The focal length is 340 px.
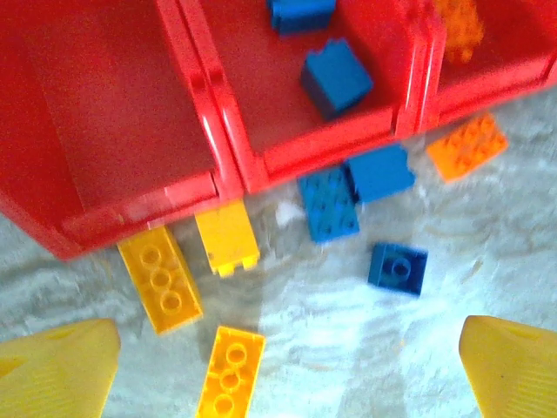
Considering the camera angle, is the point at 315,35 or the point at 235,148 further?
the point at 315,35

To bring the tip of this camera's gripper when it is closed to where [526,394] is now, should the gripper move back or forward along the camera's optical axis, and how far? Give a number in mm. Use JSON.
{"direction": "back", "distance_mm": 24}

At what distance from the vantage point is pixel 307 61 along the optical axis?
0.226 metres

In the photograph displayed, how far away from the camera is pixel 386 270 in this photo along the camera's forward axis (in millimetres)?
236

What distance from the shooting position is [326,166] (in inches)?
9.30

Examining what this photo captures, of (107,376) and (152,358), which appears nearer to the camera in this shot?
(107,376)

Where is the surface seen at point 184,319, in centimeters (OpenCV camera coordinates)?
(-6.2, 6.9, 21.5)

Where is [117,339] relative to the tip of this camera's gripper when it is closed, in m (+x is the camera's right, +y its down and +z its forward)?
(-0.048, 0.001, 0.002)

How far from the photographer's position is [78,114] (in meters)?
0.240

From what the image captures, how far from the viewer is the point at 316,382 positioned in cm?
24.2

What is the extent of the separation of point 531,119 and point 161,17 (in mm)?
285

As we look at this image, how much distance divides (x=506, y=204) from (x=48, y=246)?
12.62 inches

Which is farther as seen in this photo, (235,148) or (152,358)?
(152,358)

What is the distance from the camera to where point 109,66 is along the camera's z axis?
0.244 m

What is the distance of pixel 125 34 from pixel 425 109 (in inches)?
8.58

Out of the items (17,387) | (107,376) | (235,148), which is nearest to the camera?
(17,387)

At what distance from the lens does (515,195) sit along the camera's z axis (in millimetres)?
268

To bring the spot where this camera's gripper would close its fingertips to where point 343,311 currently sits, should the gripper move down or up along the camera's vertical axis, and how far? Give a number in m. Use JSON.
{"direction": "down", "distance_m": 0.039}

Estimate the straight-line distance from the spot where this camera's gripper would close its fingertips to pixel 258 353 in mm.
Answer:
142

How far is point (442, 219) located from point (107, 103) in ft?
0.861

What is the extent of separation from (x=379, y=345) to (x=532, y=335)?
187mm

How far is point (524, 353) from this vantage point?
6.9 cm

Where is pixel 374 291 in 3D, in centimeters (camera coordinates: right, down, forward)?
(6.8, 6.0, 25.2)

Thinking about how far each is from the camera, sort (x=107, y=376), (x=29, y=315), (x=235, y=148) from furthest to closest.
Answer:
(x=29, y=315) → (x=235, y=148) → (x=107, y=376)

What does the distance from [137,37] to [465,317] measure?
12.68 inches

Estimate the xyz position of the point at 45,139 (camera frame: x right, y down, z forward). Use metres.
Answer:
(-0.155, -0.046, 0.220)

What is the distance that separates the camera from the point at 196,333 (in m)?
0.238
